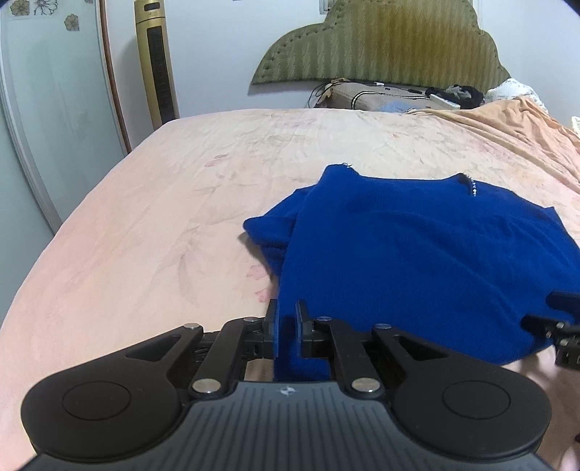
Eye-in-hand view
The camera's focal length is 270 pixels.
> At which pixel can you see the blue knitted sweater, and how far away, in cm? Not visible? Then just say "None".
(417, 254), 21.9 cm
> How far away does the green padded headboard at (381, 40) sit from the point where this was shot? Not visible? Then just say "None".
about 112.7 cm
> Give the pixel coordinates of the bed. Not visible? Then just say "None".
(181, 199)
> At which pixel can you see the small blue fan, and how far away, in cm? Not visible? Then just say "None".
None
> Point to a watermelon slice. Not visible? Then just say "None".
None
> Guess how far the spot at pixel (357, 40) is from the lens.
about 112.1 cm
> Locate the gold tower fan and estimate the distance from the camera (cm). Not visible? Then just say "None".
(156, 62), 84.4 cm
